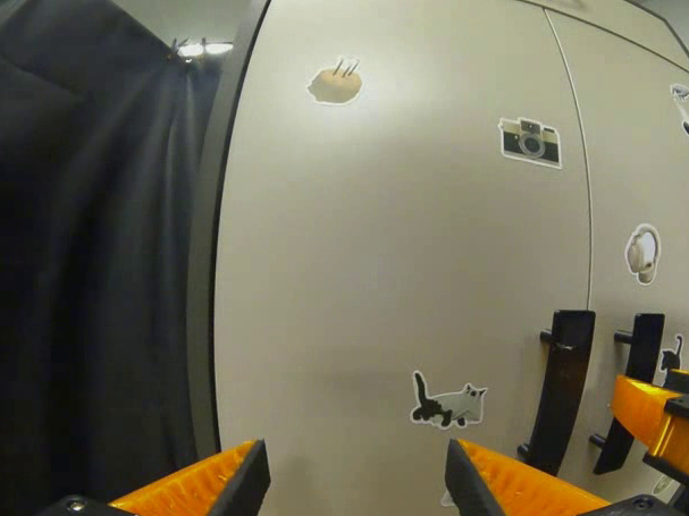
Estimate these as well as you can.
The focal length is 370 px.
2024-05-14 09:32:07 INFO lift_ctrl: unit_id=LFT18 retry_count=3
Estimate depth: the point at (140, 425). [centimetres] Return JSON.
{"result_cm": 65.0}
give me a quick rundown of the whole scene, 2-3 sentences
A pale cabinet with two doors and dark vertical handles fills most of the view, with several stickers stuck on it, including a camera and a cat. Dark fabric hangs on the left side. Orange and black gripper parts show along the bottom and right edges.
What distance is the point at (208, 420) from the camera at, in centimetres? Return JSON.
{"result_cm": 19.6}
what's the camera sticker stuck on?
The cabinet door
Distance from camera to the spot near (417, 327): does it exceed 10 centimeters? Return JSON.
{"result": true}
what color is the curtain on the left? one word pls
Black
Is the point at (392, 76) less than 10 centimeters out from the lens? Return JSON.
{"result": false}
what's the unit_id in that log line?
The unit_id is LFT18.
